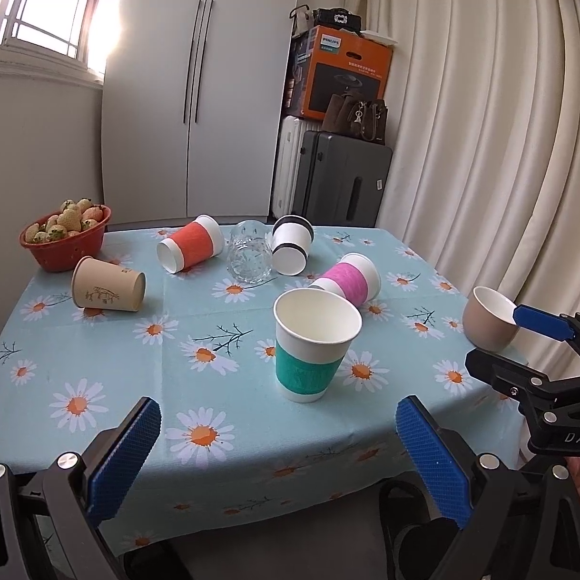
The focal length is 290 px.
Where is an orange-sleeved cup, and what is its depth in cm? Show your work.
Location: (191, 243)
Edges: (158, 259), (220, 229)
Span in the image = √((220 − 158)² + (259 − 229)²) = 69 px
Real span ≈ 10.9 cm
Depth = focal length × real span ÷ span in the image = 290 × 10.9 ÷ 69 = 45.8 cm
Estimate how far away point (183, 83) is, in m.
1.122
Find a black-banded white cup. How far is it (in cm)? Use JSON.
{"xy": [291, 244], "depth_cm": 44.4}
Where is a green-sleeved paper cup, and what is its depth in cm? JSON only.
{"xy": [313, 344], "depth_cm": 22.2}
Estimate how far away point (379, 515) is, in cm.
53.7
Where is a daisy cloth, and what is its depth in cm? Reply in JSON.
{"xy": [113, 371], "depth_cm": 27.5}
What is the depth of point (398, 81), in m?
1.039
